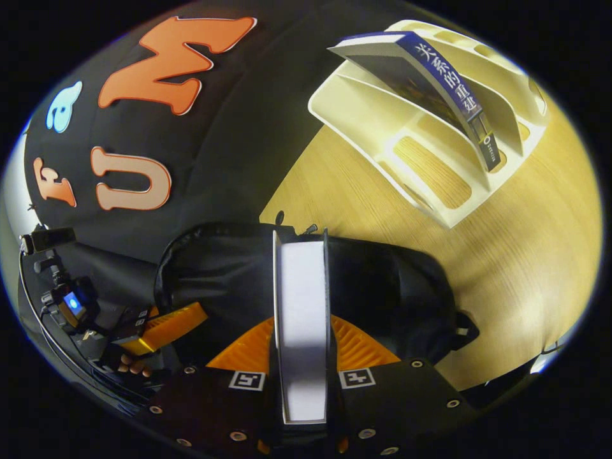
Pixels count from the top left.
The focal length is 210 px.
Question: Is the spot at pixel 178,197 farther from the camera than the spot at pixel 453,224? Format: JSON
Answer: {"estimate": true}

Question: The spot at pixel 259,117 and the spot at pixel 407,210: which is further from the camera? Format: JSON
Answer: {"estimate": "spot at pixel 259,117"}

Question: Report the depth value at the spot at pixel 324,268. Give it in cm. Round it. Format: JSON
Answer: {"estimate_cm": 12}

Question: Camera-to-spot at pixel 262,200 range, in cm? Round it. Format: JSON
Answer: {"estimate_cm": 77}

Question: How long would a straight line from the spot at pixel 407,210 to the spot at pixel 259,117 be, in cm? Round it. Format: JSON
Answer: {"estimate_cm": 45}

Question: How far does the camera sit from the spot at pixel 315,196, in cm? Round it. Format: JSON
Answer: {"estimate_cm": 52}

